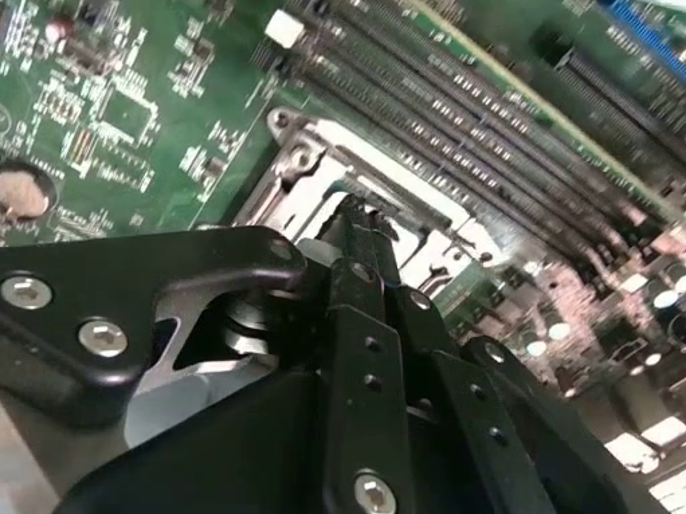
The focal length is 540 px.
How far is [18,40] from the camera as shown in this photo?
16.8 centimetres

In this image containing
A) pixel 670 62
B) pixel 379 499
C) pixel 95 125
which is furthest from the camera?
pixel 95 125

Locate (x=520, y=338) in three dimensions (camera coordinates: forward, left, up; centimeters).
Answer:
(23.2, -7.6, -3.5)

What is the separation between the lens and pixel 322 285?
0.389 feet

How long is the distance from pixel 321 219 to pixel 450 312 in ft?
0.235

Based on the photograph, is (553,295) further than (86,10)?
Yes

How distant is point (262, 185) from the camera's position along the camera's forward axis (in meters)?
0.189

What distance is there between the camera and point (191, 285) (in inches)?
3.48

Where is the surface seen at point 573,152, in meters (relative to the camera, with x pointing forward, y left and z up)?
(0.184, -0.078, 0.035)

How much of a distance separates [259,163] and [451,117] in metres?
0.068

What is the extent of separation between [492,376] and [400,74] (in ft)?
0.334

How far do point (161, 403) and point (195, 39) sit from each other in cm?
13.9

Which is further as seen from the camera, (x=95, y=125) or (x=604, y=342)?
(x=604, y=342)

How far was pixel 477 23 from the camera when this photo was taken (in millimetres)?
164

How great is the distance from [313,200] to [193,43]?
2.54 inches

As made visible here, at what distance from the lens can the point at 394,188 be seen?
7.58 inches

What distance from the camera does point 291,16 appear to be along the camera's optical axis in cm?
14.8

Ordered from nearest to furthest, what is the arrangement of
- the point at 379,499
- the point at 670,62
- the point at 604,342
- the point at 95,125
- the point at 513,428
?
the point at 379,499, the point at 513,428, the point at 670,62, the point at 95,125, the point at 604,342

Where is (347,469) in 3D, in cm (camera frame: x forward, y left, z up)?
(6.4, 0.0, -2.6)

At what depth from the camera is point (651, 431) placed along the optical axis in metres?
0.223

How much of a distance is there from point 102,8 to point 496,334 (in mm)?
192

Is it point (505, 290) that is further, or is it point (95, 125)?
point (505, 290)

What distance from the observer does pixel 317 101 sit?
177mm
